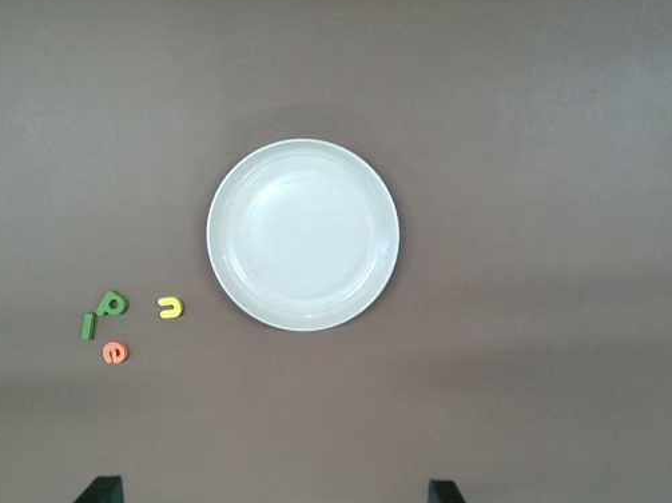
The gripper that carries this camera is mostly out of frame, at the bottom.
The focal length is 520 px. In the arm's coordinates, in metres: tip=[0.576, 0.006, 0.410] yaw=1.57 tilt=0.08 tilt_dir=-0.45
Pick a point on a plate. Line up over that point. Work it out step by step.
Plate: pixel (303, 234)
Spot straight below the gripper: (314, 286)
Offset right in the image ≈ -0.011 m
Offset up in the image ≈ 0.058 m
Image right, in the arm's axes = (cos(yaw), sin(yaw)) = (cos(1.57), sin(1.57)) = (0.001, 1.000)
Image up, in the arm's axes = (-sin(yaw), cos(yaw)) = (-1.000, 0.001)
Move = offset right * image right + offset up * image up = -0.011 * (0.001, 1.000) + 0.058 * (-1.000, 0.001) = (-0.058, -0.011) m
Goal = tip + move = (0.576, 0.006) + (-0.058, -0.011) = (0.518, -0.005) m
Distance to move = sqrt((-0.058)^2 + (-0.011)^2) = 0.059 m
Lined up already (within 0.02 m)? 0.059 >= 0.02, so no
